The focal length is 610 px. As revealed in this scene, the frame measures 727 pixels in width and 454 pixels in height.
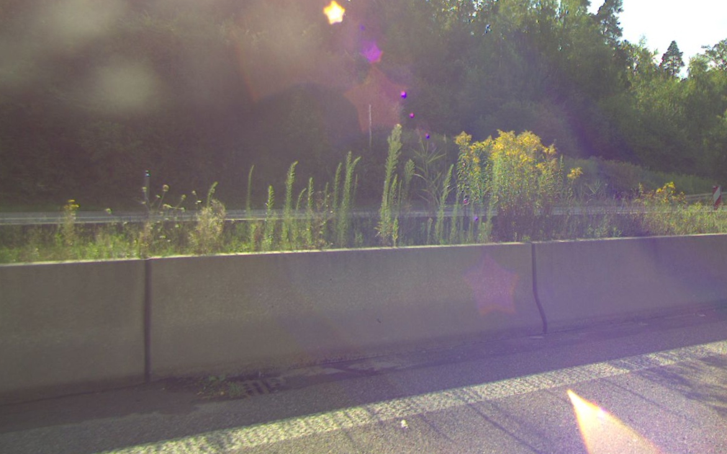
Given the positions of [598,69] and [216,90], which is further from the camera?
[598,69]

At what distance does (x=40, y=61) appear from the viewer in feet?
78.4

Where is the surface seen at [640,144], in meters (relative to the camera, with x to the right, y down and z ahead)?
(23.99, -6.83, 49.95)

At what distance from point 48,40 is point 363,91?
1304cm

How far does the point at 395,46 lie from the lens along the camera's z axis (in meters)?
50.0

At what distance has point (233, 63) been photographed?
27243 mm

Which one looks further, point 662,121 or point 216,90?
point 662,121

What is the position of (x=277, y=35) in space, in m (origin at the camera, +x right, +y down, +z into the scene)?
(-4.26, -9.24, 30.94)

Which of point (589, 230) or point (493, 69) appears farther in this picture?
point (493, 69)

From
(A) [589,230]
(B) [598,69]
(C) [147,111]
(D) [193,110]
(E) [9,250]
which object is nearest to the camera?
(E) [9,250]

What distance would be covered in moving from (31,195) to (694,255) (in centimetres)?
2261

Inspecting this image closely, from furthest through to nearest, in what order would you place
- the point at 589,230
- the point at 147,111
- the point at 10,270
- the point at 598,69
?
the point at 598,69, the point at 147,111, the point at 589,230, the point at 10,270

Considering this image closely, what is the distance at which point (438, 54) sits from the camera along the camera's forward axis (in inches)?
2023

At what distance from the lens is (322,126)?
94.4 feet

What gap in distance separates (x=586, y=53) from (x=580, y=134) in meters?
7.79

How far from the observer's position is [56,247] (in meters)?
5.35

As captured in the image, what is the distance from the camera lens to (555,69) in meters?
54.3

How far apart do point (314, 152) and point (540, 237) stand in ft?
73.2

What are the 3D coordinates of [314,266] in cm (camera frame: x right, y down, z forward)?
(-39, 31, 522)

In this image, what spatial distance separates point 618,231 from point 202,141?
22163 millimetres

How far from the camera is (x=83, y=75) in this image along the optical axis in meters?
25.3

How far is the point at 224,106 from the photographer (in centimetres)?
2670

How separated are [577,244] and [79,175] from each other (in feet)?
73.6
